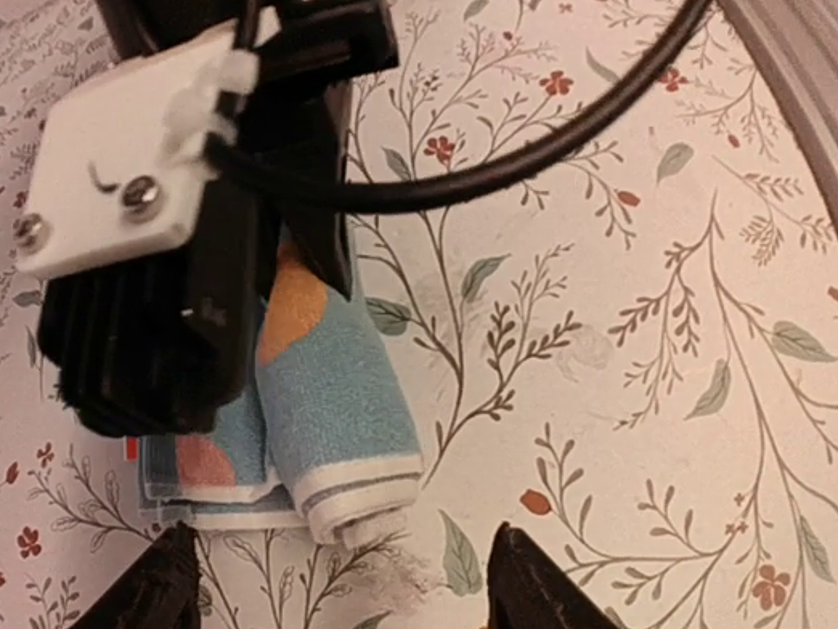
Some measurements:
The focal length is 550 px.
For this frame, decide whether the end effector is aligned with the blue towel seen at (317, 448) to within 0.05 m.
Yes
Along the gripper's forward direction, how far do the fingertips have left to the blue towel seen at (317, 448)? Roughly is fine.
2 in in the pointing direction.
